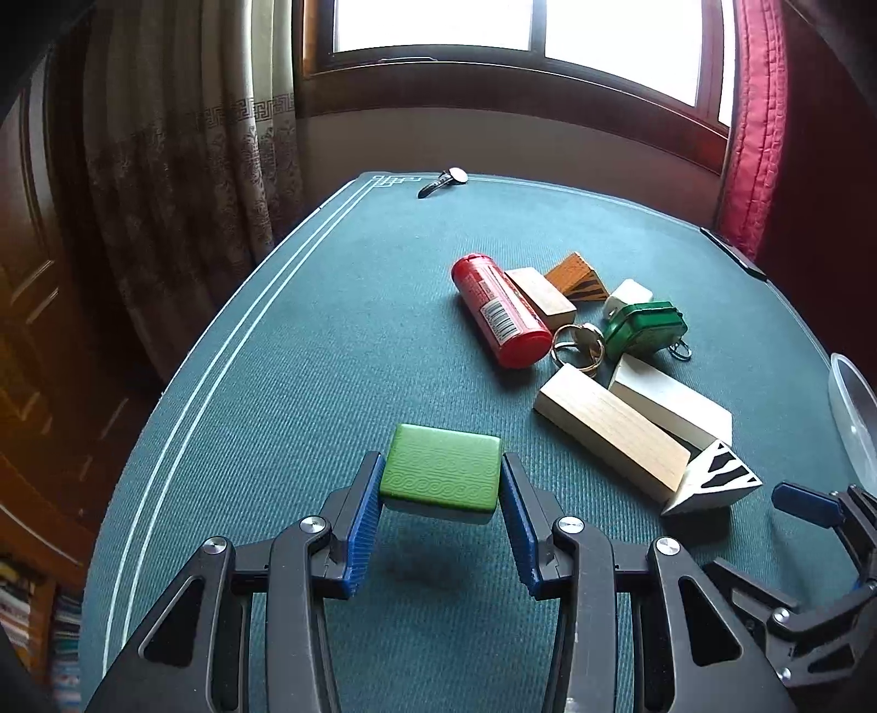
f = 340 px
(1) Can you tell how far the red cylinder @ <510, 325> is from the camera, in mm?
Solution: 180 mm
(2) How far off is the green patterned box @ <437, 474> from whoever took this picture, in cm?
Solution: 10 cm
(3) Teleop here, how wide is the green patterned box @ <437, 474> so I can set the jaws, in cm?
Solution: 4 cm
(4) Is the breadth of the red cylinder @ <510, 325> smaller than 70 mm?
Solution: yep
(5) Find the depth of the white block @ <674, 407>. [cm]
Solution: 16 cm
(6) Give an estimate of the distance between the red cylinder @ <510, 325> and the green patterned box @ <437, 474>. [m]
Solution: 0.10 m
